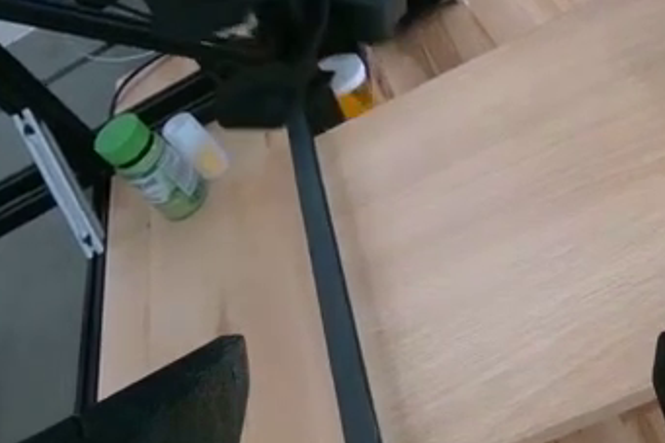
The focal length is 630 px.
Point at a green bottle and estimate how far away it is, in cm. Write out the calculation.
Pixel: (143, 159)
Endpoints: (106, 123), (197, 208)
Span in pixels = sqrt((197 - 106)^2 + (208 - 123)^2) = 125 px
Physical span ≈ 10.5 cm
Distance from the camera = focal length * physical span / span in pixels = 630 * 10.5 / 125 = 52.9 cm
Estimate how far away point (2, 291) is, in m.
2.12
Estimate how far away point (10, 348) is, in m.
1.94
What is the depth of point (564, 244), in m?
0.25
